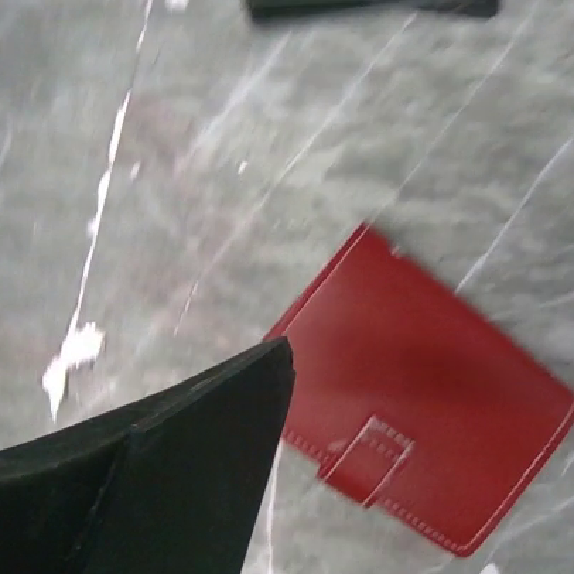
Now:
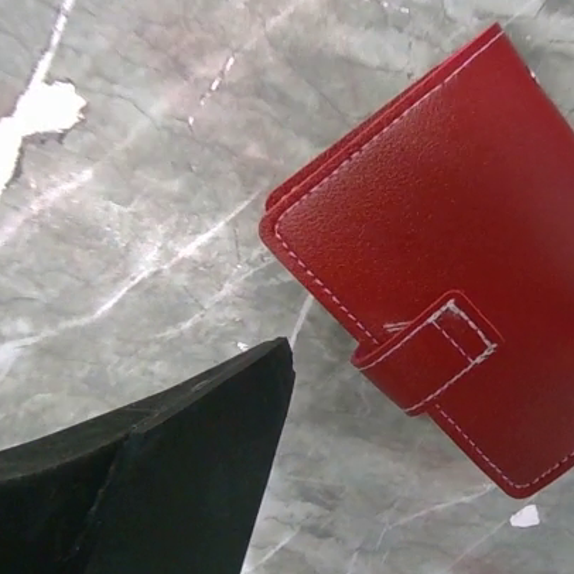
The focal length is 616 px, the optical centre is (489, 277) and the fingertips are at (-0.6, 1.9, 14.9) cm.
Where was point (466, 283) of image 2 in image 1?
[380, 404]
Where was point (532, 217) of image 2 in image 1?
[416, 347]
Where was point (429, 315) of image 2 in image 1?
[358, 433]
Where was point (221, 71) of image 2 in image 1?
[190, 294]
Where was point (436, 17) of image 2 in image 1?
[327, 224]
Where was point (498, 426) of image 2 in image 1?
[431, 504]
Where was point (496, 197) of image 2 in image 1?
[387, 339]
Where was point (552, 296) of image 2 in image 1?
[446, 399]
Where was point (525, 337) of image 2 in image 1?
[433, 434]
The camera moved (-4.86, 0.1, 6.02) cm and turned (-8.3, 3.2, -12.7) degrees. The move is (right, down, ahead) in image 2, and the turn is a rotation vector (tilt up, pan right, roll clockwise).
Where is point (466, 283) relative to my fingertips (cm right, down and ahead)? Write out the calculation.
In image 1: (380, 404)
Lens distortion: small
With the camera's turn undone = (380, 404) rotated by (8.3, -3.2, 12.7) degrees = (331, 284)
Parallax in x = 331 - 466 = -135 px
Pixels from centre = 331 - 489 = -158 px
Depth = (focal length * move right - pixels from centre * move ahead) / parallax = (616 * (-4.86) - (-158) * 6.02) / (-135) = (-2993.76 - (-951.16)) / (-135) = -2042.6 / (-135) = 15.1 cm
Right of the camera = (x - centre x) * depth / focal length = (466 - 489) * 15.1 / 616 = -0.6 cm
Down from the camera = (y - centre y) * depth / focal length = (283 - 277) * 15.1 / 616 = 0.1 cm
Offset = (right, down, depth) - fingertips = (-0.6, 0.1, 15.1) - (-0.6, 1.9, 14.9) = (0.0, -1.8, 0.2) cm
Between the fingers? maybe
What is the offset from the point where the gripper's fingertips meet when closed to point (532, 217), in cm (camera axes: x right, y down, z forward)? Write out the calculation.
In image 1: (416, 347)
Lens distortion: small
With the camera's turn undone = (416, 347) rotated by (8.3, -3.2, 12.7) degrees = (378, 237)
Parallax in x = 378 - 532 = -154 px
Pixels from centre = 378 - 489 = -111 px
Depth = (focal length * move right - pixels from centre * move ahead) / parallax = (616 * (-4.86) - (-111) * 6.02) / (-154) = (-2993.76 - (-668.22)) / (-154) = -2325.54 / (-154) = 15.1 cm
Right of the camera = (x - centre x) * depth / focal length = (532 - 489) * 15.1 / 616 = 1.1 cm
Down from the camera = (y - centre y) * depth / focal length = (217 - 277) * 15.1 / 616 = -1.5 cm
Offset = (right, down, depth) - fingertips = (1.1, -1.5, 15.1) - (-0.6, 1.9, 14.9) = (1.7, -3.4, 0.2) cm
Between the fingers? no
